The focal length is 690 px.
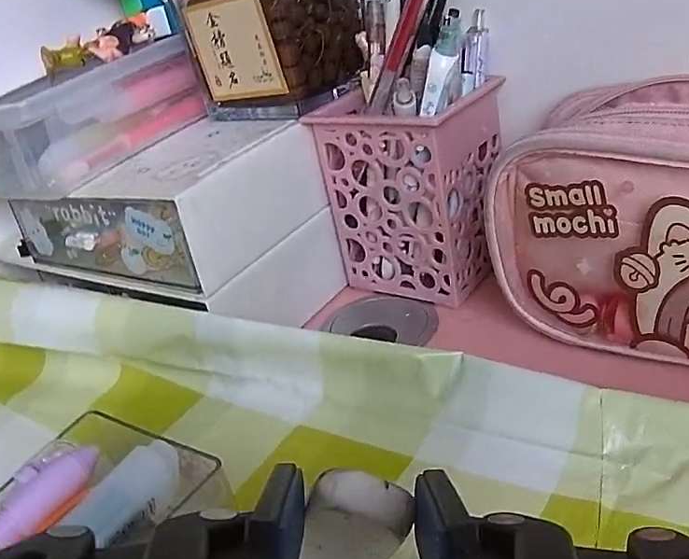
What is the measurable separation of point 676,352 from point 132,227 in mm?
235

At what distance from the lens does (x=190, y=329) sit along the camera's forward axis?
0.977 feet

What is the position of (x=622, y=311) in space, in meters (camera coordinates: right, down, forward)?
(0.110, 0.012, 0.260)

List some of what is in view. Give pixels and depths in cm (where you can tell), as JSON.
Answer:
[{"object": "pink pen holder", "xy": [404, 206], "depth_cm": 32.6}, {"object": "worn white eraser", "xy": [354, 537]}]

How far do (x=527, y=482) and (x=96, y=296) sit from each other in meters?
0.212

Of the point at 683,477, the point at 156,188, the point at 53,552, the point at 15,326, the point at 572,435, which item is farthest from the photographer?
the point at 15,326

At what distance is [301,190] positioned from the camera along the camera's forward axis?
33.5 cm

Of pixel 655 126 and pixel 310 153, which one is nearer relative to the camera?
pixel 655 126

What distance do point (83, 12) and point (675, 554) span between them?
385mm

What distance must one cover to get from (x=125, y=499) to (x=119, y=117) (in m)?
0.204

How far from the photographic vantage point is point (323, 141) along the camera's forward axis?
334 millimetres

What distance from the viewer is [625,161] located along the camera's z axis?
9.10 inches

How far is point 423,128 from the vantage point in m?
0.297

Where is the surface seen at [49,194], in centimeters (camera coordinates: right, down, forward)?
(-14.2, -4.2, 31.3)

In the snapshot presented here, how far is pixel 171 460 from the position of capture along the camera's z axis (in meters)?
0.203

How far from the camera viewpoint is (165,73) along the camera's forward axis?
1.131 ft

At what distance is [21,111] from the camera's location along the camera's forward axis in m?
0.284

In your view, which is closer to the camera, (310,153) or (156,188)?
(156,188)
